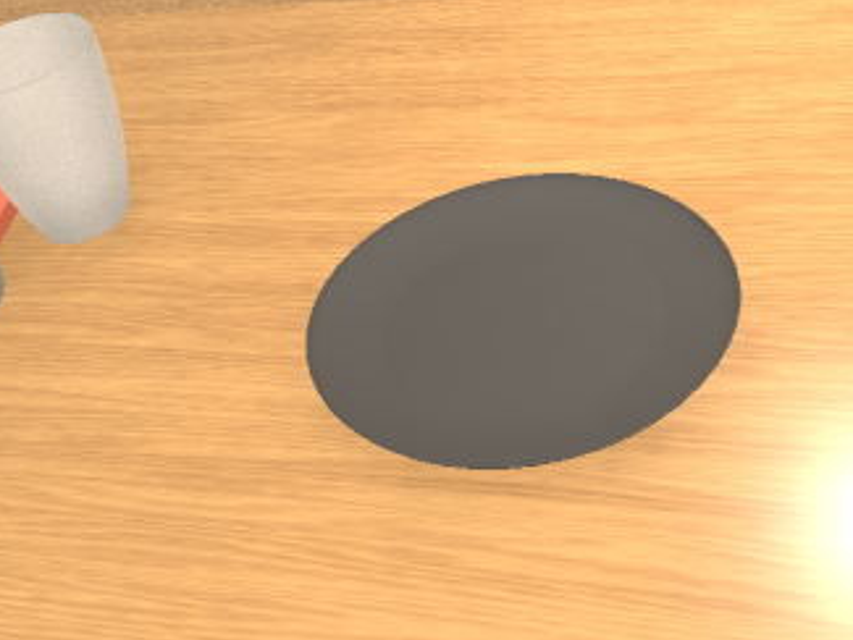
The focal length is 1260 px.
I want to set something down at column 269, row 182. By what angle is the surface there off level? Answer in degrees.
0
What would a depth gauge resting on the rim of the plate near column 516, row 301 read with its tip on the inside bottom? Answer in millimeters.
12
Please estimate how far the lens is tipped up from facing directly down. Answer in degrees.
50
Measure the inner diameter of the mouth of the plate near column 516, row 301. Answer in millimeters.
203
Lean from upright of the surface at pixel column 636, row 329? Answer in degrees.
90
